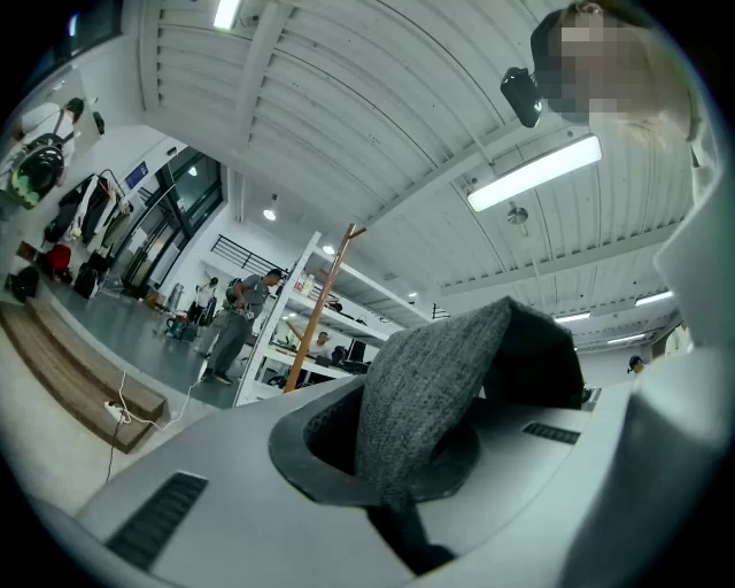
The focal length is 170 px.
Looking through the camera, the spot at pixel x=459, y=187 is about 146.6 centimeters away.
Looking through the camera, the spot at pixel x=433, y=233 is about 212.0 centimeters away.
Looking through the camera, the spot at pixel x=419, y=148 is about 125.2 centimeters away.
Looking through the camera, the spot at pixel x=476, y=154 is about 100.8 centimeters away.
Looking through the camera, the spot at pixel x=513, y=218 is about 121.8 centimeters away.
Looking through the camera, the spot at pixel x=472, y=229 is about 184.4 centimeters away.
